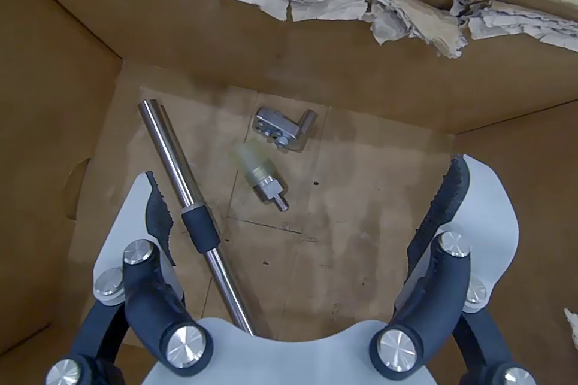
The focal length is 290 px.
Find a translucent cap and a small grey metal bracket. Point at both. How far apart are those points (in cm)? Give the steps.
Translucent cap: at (262, 175), depth ≈ 21.8 cm
Small grey metal bracket: at (284, 130), depth ≈ 22.1 cm
Difference across the image ≈ 3.7 cm
Depth difference = 22.1 − 21.8 = 0.3 cm
Straight-line distance = √(difference across the image² + depth difference²) = √(3.7² + 0.3²) = 3.7 cm
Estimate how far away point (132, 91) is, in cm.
23.3
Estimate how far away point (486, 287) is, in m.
0.072
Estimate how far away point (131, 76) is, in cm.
23.4
